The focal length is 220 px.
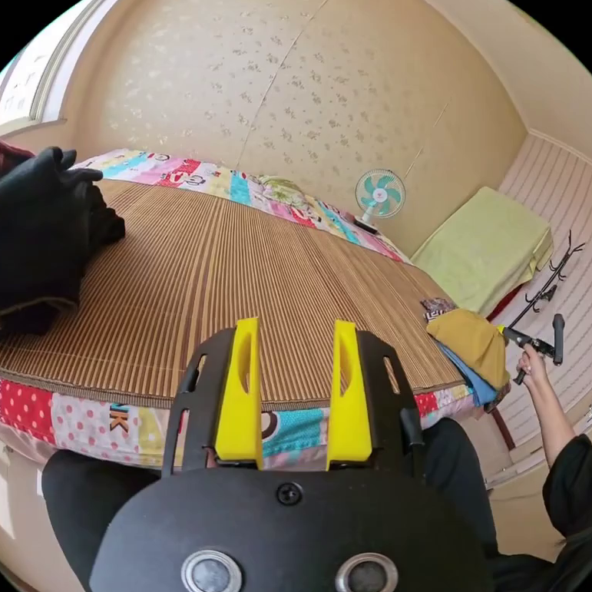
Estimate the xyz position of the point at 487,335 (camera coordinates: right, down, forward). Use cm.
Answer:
(62.6, 10.6, 53.3)

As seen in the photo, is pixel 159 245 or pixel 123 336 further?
pixel 159 245

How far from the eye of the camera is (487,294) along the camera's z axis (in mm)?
1559

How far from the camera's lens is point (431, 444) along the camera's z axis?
0.360 metres

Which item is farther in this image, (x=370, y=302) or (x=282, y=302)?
(x=370, y=302)

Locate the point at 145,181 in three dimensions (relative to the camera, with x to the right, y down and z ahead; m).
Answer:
(-0.645, -0.516, 0.743)

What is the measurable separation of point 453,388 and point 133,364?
720 millimetres

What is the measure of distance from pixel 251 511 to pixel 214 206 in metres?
0.878

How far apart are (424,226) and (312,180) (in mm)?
1392

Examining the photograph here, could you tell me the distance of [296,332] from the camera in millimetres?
402

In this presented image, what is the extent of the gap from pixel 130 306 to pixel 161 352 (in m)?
0.104

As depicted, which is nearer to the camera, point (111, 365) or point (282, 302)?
point (111, 365)

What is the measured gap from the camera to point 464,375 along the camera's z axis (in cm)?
54.2

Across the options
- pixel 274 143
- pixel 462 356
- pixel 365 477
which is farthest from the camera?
pixel 274 143

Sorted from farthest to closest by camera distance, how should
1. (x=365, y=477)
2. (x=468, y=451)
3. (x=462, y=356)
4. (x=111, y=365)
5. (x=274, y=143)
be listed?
(x=274, y=143) → (x=462, y=356) → (x=468, y=451) → (x=111, y=365) → (x=365, y=477)

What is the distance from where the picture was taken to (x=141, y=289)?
1.050ft

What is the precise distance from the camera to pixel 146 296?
31.4cm

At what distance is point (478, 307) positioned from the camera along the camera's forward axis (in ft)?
5.302

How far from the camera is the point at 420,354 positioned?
53.7cm

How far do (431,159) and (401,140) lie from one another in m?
0.400

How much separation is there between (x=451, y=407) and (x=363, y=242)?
1.011 metres

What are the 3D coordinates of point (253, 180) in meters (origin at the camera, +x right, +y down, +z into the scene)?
(-0.293, -0.815, 1.399)

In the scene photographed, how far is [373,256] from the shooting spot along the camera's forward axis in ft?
3.581
